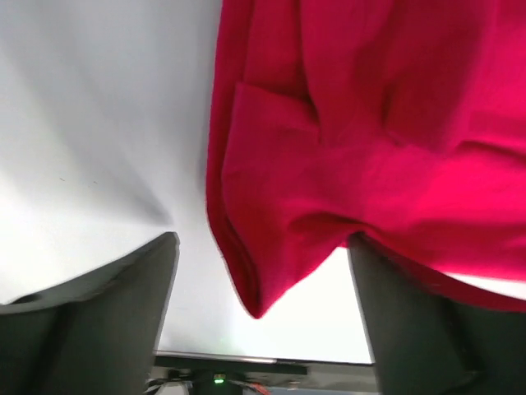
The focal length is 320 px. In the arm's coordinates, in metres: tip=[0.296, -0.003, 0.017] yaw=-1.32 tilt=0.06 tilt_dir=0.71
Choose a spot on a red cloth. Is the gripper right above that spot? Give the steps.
Red cloth: at (370, 117)
Spot straight below the gripper: (259, 232)
Offset right in the image ≈ 0.035 m
Offset up in the image ≈ 0.066 m
Image right, in the arm's axes = (cos(yaw), sin(yaw)) = (cos(-1.32), sin(-1.32)) = (0.248, -0.969)
Image up, in the arm's axes = (-sin(yaw), cos(yaw)) = (0.969, 0.248)
Move = offset right · image right + offset up · image up = 0.035 · (0.248, -0.969) + 0.066 · (0.969, 0.248) = (0.073, -0.018) m
Goal = tip + move = (0.296, -0.003) + (0.073, -0.018) = (0.369, -0.021) m
Length of the move = √(0.073² + (-0.018)²) = 0.075 m
Lined up (within 0.02 m)? 0.075 ≥ 0.02, so no
